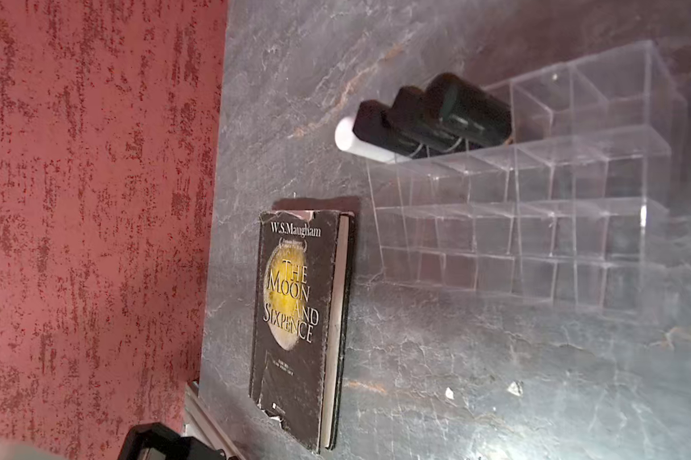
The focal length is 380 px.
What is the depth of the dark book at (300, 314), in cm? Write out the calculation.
Physical span ≈ 21.6 cm
Opposite edges: (292, 435), (308, 211)
Span in pixels = sqrt((308 - 292)^2 + (435 - 211)^2) = 225 px
Depth = focal length * physical span / span in pixels = 380 * 21.6 / 225 = 36.5 cm
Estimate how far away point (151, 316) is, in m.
0.652
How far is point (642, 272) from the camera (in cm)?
19.1
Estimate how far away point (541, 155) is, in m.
0.228
